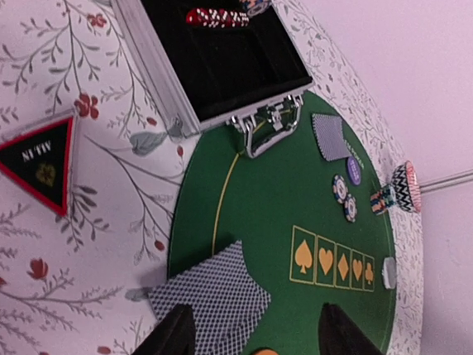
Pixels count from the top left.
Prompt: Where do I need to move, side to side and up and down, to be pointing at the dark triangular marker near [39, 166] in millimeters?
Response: left: 121 mm, up: 38 mm

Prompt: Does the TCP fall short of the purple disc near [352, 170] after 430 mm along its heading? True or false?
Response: false

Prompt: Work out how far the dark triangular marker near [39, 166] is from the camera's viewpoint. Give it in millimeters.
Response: 125 mm

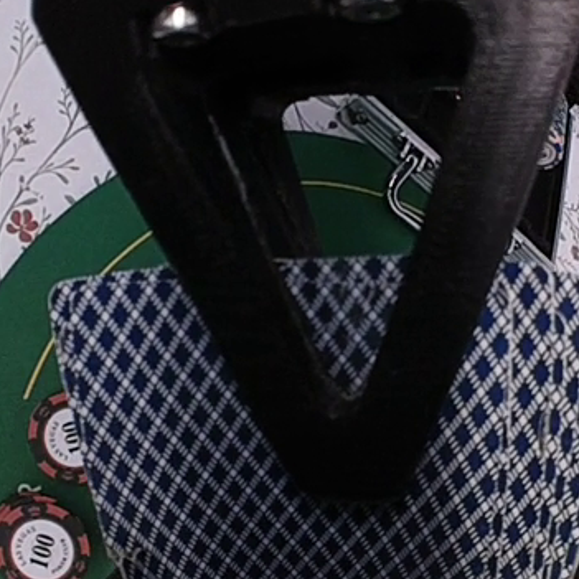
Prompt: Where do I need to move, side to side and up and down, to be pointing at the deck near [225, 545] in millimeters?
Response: left: 19 mm, up: 19 mm

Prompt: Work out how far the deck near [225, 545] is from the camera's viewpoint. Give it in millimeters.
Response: 76 mm

